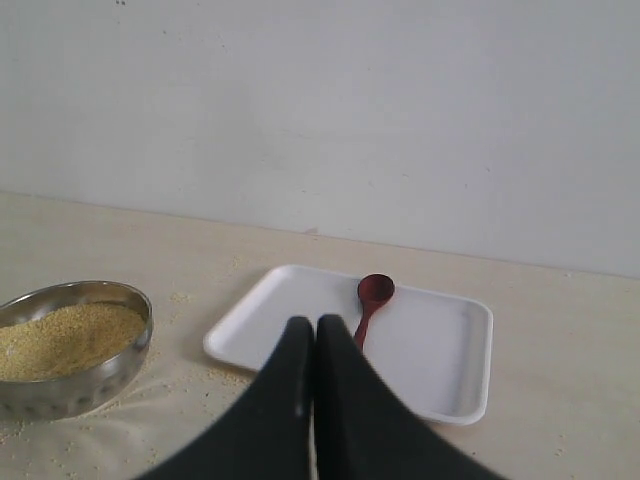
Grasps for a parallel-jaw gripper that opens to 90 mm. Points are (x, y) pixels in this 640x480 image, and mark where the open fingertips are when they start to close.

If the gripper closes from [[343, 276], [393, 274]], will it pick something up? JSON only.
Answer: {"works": false, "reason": "misses"}

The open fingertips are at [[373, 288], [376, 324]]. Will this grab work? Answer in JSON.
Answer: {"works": false, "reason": "finger_hits_object"}

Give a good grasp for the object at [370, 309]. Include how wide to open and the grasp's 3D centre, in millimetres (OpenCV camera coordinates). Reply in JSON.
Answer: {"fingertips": [[350, 291], [394, 309]], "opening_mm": 60, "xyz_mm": [62, 93, 567]}

